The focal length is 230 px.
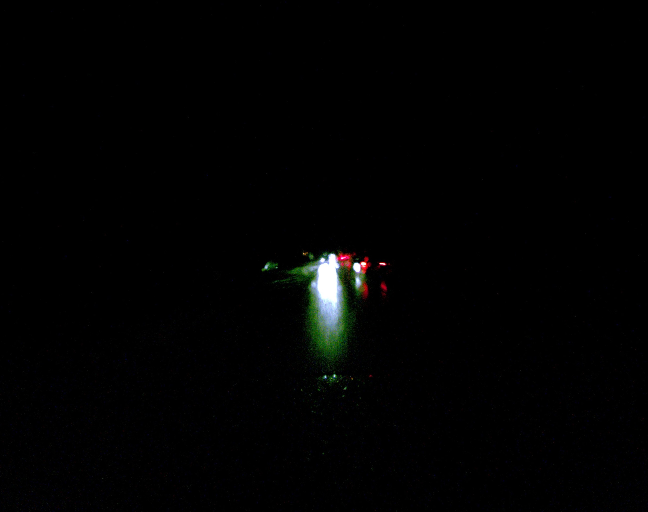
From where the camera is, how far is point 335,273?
21.0m

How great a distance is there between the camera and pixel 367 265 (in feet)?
46.9

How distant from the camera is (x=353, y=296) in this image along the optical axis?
9195mm

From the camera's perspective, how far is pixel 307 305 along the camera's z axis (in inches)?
316

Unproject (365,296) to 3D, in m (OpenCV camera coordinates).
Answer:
(1.61, 1.53, 9.20)

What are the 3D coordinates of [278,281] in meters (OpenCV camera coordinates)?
(-3.39, 1.68, 16.37)

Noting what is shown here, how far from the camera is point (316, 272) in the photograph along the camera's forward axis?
22.9 meters

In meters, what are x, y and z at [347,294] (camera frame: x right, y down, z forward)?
(0.98, 1.54, 9.84)

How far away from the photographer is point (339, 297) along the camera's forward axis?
906 cm

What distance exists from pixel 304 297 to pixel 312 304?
1.31m

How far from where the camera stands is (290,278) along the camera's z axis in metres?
18.1

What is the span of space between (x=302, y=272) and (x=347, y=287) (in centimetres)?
1220

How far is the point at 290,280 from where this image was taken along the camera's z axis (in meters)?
16.4

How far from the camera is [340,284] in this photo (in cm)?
1313
